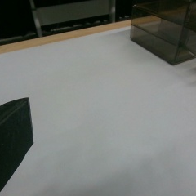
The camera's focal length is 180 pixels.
viewer distance to pixel [113, 127]	8.4 in
deeper object, pixel [175, 70] vs pixel [82, 104]	pixel [175, 70]
distance pixel [82, 104] to the box near [181, 32]	7.4 in
measured depth of pixel [149, 146]	7.5 in
